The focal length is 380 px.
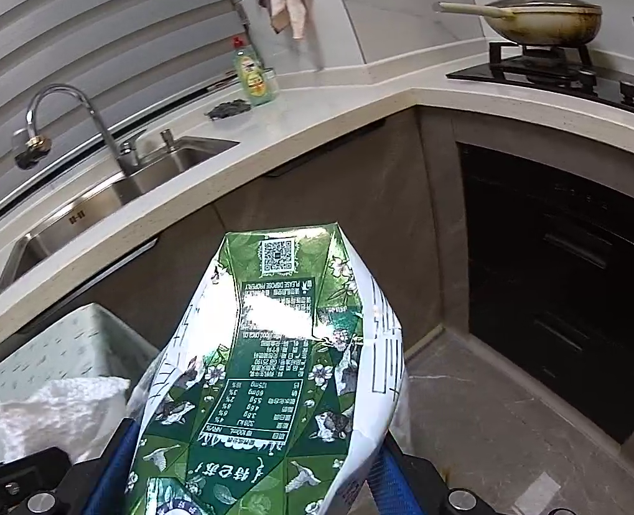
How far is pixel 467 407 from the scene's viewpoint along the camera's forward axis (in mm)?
978

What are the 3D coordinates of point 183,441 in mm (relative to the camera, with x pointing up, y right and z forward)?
(-48, -34, 89)

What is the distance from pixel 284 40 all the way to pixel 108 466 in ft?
3.933

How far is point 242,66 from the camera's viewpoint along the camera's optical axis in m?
0.994

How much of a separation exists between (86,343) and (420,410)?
895mm

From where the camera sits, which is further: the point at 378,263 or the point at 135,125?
the point at 135,125

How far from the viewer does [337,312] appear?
11.9 centimetres

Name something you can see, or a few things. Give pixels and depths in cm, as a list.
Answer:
- crushed green carton (268, 408): 9.7 cm

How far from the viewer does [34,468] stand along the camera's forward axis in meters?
0.109

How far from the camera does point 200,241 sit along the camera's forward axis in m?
0.643

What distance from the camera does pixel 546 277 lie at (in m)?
0.748

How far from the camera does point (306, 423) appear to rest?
0.093m

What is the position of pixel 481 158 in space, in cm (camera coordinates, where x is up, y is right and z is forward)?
(21.9, 35.3, 75.3)

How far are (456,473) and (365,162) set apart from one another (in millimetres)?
778

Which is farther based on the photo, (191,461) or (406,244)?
(406,244)

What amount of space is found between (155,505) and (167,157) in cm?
101.4

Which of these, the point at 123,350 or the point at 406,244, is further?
the point at 406,244

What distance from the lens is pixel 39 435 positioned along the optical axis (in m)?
0.124
